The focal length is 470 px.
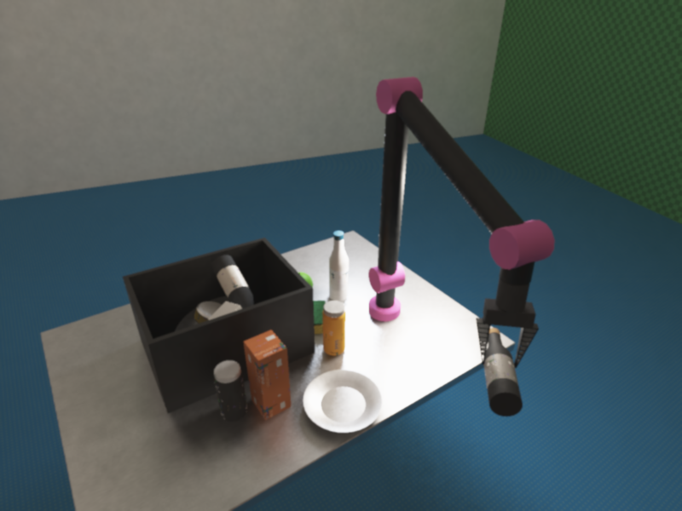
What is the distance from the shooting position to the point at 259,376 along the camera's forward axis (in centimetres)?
102.3

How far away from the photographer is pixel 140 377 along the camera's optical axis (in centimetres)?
120.8

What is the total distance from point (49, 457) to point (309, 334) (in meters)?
1.457

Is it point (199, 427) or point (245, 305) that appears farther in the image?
point (245, 305)

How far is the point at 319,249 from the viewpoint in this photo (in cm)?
176.2

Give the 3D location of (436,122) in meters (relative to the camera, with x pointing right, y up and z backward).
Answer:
(0.207, 0.288, -1.007)

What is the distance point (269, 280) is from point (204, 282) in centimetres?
19.5

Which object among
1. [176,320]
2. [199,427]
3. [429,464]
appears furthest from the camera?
[429,464]

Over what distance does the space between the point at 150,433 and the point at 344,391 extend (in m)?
0.461

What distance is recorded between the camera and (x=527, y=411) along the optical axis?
2.147 meters

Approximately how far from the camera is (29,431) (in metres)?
2.041

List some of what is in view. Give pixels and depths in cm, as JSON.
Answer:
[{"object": "plate", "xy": [343, 400], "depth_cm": 114.3}, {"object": "jar", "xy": [334, 327], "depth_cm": 122.0}, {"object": "bottle", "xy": [232, 281], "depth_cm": 122.9}]

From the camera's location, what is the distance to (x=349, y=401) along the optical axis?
1.141m

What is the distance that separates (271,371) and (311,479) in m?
1.040

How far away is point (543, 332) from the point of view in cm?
261.3

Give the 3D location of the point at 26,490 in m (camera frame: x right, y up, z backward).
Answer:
(-1.224, -0.912, -1.813)

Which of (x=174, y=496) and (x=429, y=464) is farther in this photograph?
(x=429, y=464)

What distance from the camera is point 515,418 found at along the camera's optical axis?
2114 mm
